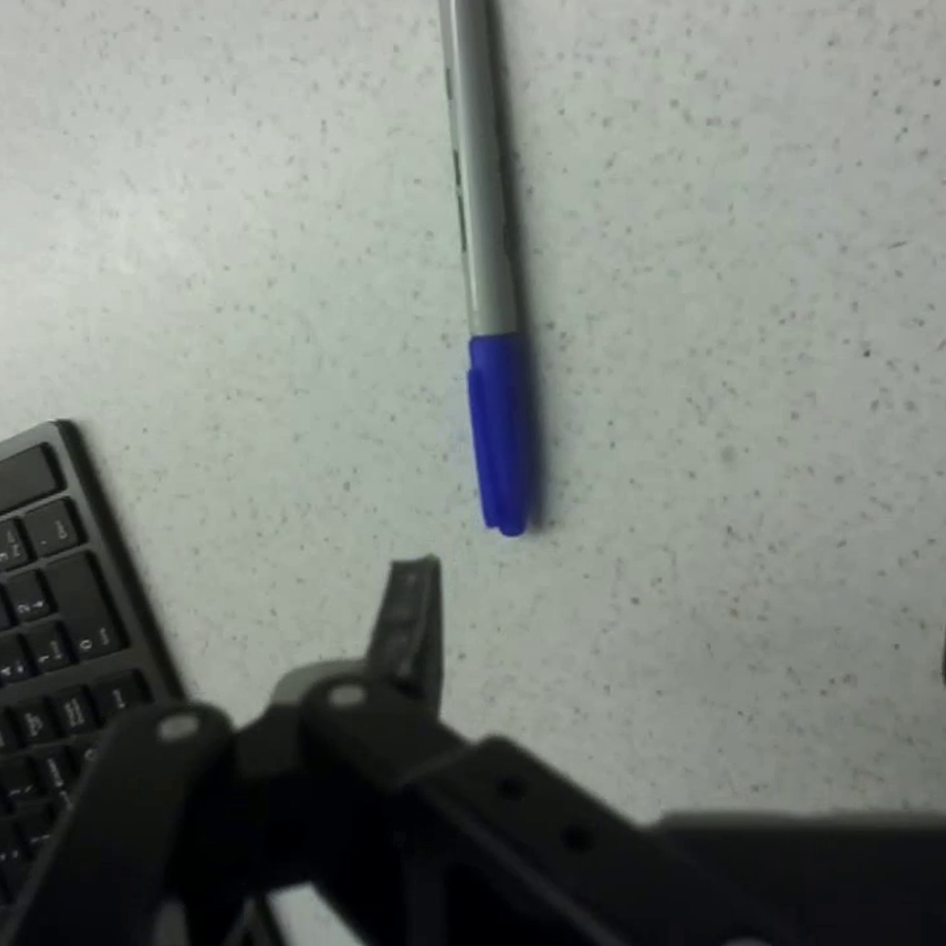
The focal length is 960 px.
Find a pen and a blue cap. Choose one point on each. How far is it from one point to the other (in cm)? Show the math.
Pen: pixel (468, 70), depth ≈ 22.4 cm
Blue cap: pixel (497, 350), depth ≈ 23.3 cm
Offset in the image plane ≈ 6.4 cm
Depth offset = 23.3 − 22.4 = 0.9 cm
Distance = √(offset in the image plane² + depth offset²) = √(6.4² + 0.9²) = 6.5 cm
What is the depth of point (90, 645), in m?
0.319
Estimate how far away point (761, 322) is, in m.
0.213
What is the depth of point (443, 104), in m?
0.233
